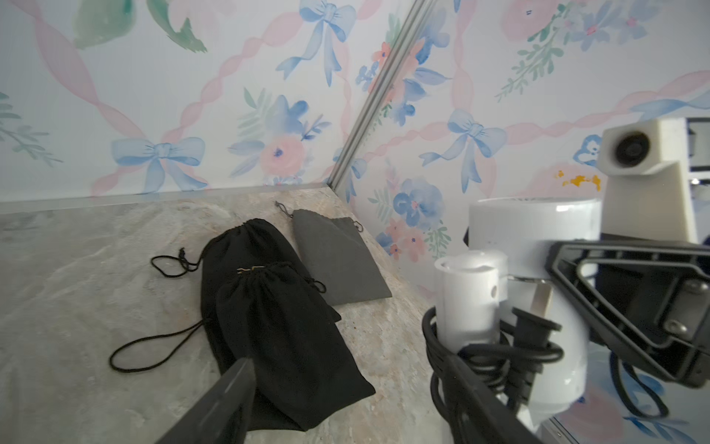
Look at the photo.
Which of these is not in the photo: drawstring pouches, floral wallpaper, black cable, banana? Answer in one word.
Banana
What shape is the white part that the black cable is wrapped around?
It is roughly cylindrical.
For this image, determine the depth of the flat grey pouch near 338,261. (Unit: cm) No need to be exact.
56 centimetres.
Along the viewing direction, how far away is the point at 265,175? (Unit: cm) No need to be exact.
It's roughly 66 centimetres from the lens.
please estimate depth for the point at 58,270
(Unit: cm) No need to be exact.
Around 32 centimetres.
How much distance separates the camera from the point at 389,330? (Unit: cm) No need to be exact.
Its depth is about 53 centimetres.
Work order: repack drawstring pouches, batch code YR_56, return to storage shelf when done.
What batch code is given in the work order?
YR_56
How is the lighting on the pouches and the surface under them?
Dim and soft
